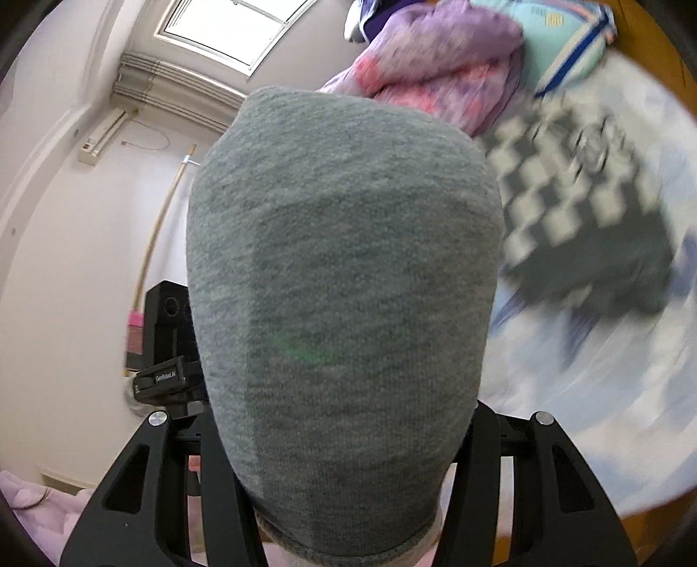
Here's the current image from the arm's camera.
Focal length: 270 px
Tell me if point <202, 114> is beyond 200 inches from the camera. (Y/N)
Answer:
N.
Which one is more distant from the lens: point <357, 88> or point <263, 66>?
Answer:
Point <263, 66> is the farther one.
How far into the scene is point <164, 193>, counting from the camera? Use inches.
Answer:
It's roughly 85.3 inches from the lens.
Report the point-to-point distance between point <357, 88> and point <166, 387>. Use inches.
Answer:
My estimate is 30.2 inches.
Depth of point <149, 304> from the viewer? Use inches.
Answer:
Looks like 7.6 inches.
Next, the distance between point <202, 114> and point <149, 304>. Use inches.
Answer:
My estimate is 130.5 inches.
